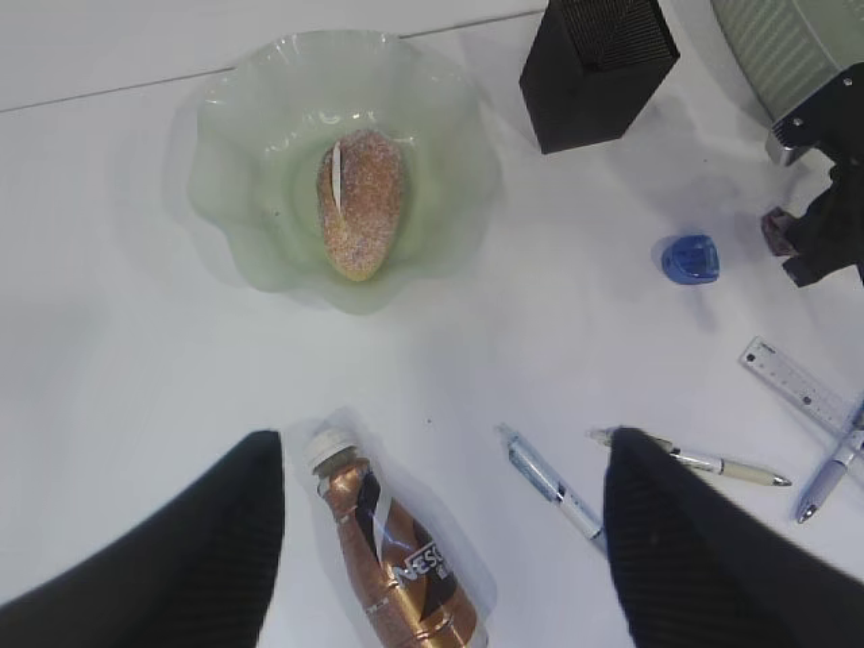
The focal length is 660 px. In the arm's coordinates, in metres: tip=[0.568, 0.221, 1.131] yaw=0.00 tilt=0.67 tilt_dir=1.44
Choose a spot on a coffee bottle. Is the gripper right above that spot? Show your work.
Coffee bottle: pixel (398, 569)
Going straight down, the gripper lands at: (382, 493)
Gap right in the image: about 0.010 m
Gap up in the image: about -0.042 m
Image right, in the arm's axes = (cos(yaw), sin(yaw)) = (cos(0.00), sin(0.00)) = (1.000, 0.000)
Image up, in the arm's axes = (-sin(yaw), cos(yaw)) = (0.000, 1.000)
Move = gap right * image right + gap up * image up = 0.010 * (1.000, 0.000) + (-0.042) * (0.000, 1.000) = (0.010, -0.042) m
Target = tip + move = (0.568, 0.221) + (0.010, -0.042) = (0.578, 0.179) m
Length of the move = sqrt(0.010^2 + (-0.042)^2) = 0.043 m
Lined up (within 0.02 m)? 0.043 >= 0.02, so no
